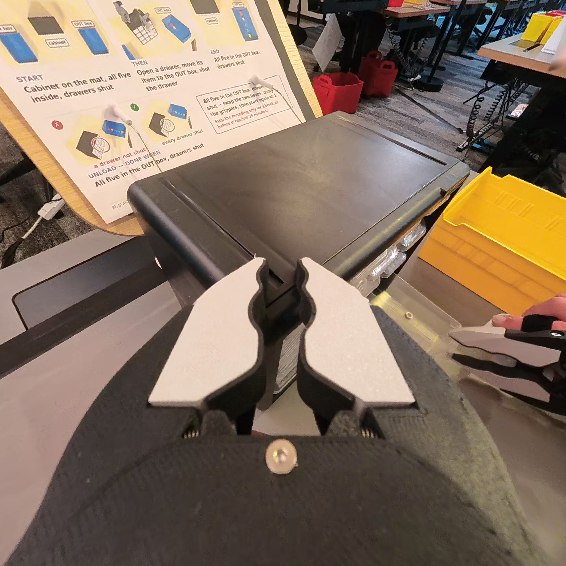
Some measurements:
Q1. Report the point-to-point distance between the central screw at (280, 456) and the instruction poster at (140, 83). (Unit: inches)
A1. They're about 12.3 inches apart.

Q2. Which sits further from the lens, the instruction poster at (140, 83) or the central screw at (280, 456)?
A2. The instruction poster sits farther back.

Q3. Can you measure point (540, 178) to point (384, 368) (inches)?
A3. Close to 107.6 inches.

